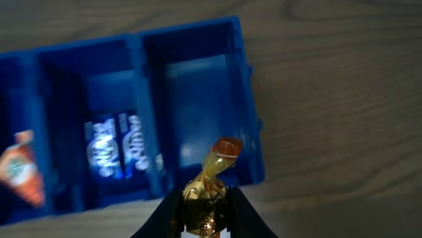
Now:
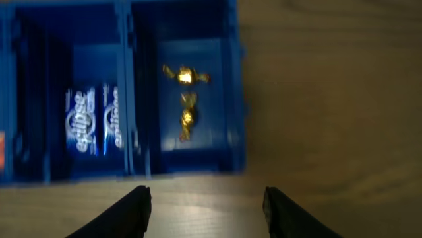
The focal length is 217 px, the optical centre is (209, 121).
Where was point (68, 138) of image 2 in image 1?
[91, 165]
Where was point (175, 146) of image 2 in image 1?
[193, 160]
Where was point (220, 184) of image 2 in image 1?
hidden
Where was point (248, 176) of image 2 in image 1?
[265, 182]
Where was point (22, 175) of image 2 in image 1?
[58, 207]
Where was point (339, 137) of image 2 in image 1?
[349, 135]
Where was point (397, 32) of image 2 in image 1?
[393, 28]
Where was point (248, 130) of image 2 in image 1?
[260, 139]
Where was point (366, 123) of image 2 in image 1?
[374, 119]
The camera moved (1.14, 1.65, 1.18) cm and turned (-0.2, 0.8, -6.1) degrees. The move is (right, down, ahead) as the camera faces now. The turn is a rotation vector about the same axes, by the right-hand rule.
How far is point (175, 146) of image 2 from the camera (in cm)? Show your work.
In image 1: (193, 160)
Lens distortion: small
With the camera's turn undone = (193, 160) rotated by (0.2, -0.8, 6.1) degrees = (186, 157)
Shift in x = 186 - 175 = 11 px
Pixels from centre = 186 - 209 = -23 px
Depth = (focal length * move right - pixels from centre * move ahead) / shift = (217 * 1.14 - (-23) * 1.18) / 11 = (247.38 - (-27.14)) / 11 = 274.52 / 11 = 25.0 cm
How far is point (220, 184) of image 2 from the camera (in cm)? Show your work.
In image 1: hidden, so can't triangulate
Estimated depth ≈ 25.8 cm
